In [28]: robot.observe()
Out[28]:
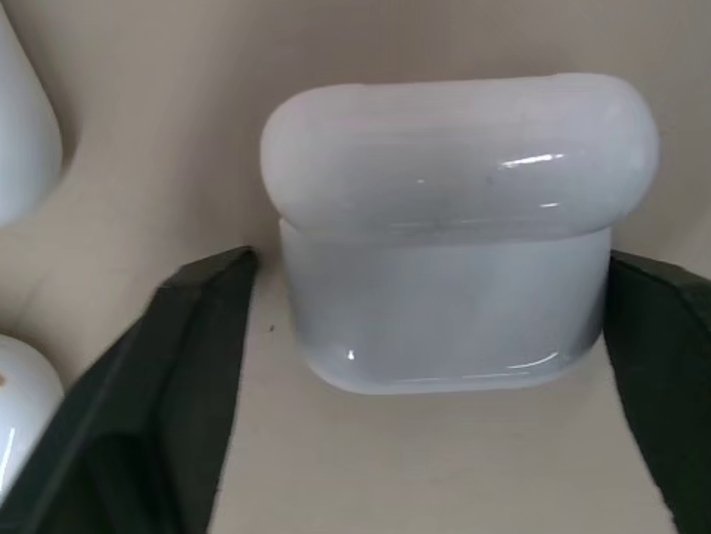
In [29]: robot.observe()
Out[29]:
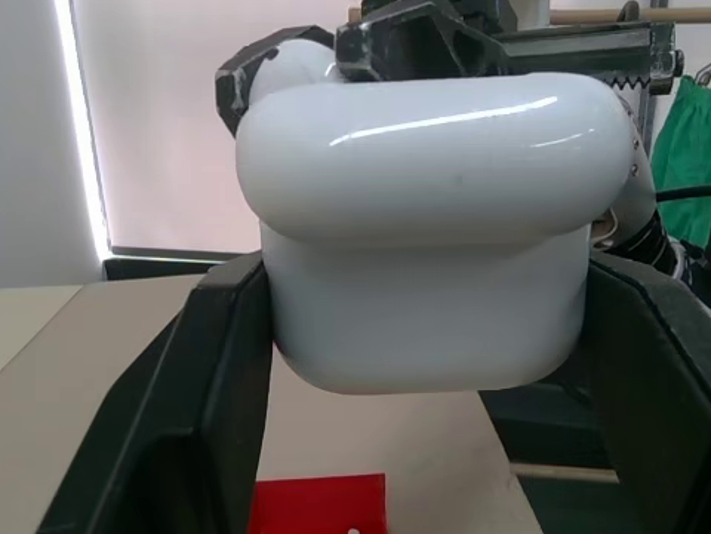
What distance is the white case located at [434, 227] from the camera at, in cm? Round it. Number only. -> 7
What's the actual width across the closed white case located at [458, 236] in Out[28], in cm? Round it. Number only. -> 5
